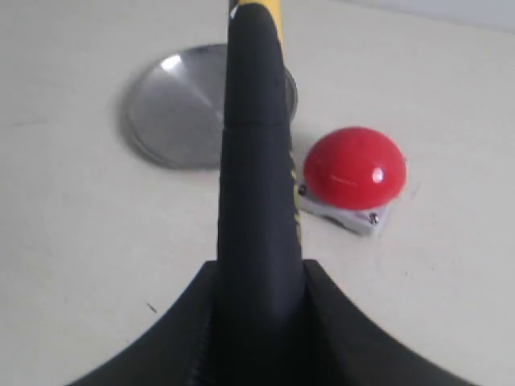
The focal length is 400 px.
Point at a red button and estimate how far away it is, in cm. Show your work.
Location: (354, 166)
Endpoints: (307, 156), (398, 196)
Apparent size = sqrt((398 - 307)^2 + (196 - 156)^2) = 99 px
Real size ≈ 8.8 cm
Depth = focal length * real size / apparent size = 400 * 8.8 / 99 = 35.6 cm
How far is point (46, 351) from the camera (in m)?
0.34
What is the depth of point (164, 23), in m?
0.59
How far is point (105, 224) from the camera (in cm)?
40.9
